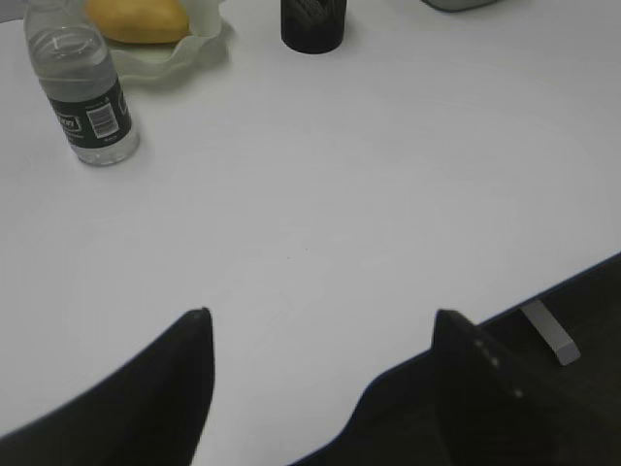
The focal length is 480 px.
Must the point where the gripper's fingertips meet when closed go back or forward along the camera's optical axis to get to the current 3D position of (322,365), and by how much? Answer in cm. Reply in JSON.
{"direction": "forward", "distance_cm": 23.0}

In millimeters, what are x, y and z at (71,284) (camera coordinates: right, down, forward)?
(-188, 54, 378)

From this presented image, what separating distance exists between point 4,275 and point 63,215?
66 millimetres

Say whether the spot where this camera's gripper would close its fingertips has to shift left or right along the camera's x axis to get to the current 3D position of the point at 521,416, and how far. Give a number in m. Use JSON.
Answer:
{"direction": "right", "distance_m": 0.029}

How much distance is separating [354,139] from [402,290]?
176 millimetres

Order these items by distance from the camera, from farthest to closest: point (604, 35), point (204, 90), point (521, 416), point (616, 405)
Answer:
1. point (616, 405)
2. point (604, 35)
3. point (204, 90)
4. point (521, 416)

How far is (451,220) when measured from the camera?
43.7cm

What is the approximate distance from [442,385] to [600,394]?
115.6 cm

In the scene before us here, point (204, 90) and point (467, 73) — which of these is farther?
point (467, 73)

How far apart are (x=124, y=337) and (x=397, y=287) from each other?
0.214 meters

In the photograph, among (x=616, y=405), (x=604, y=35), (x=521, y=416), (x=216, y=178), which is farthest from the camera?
(x=616, y=405)

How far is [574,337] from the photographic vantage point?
3.657 feet

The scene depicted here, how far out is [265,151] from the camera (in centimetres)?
47.6

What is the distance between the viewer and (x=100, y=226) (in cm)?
41.2

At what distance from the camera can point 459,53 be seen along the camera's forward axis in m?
0.593

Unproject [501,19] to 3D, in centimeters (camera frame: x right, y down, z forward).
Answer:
(25.4, -26.1, 64.3)

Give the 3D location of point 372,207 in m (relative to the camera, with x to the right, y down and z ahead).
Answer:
(0.057, -0.008, 0.441)

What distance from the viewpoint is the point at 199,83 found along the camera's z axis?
0.534m

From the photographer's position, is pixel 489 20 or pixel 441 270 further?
pixel 489 20

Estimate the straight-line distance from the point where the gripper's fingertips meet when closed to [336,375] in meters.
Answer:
0.241

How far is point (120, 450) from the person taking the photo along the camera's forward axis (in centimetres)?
6.9

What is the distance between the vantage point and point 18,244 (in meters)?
0.398

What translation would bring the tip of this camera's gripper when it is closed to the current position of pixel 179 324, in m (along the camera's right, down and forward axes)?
(-0.032, -0.011, -0.013)

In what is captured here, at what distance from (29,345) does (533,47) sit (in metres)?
0.630

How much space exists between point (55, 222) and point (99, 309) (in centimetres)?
9.8

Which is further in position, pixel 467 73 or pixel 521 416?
pixel 467 73

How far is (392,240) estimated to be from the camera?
42.1 centimetres
